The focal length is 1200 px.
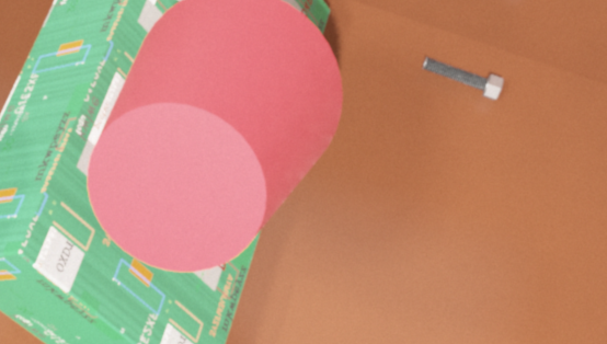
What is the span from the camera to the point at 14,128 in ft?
1.242

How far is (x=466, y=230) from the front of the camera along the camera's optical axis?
481 mm

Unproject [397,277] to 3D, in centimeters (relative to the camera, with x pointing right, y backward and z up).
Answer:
(3.6, -46.5, -4.1)

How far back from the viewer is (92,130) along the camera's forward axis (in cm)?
36.8

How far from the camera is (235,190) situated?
30.4cm

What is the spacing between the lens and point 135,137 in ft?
0.993

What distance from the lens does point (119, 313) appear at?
369mm

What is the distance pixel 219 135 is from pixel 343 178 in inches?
7.39

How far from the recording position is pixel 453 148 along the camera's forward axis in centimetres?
50.0

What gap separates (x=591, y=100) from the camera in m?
0.527

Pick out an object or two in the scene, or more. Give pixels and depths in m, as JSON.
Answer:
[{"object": "bolt", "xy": [467, 78], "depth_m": 0.511}, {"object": "cup", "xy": [213, 128], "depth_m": 0.299}]

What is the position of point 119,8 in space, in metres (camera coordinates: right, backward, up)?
(-0.059, -0.388, 0.053)
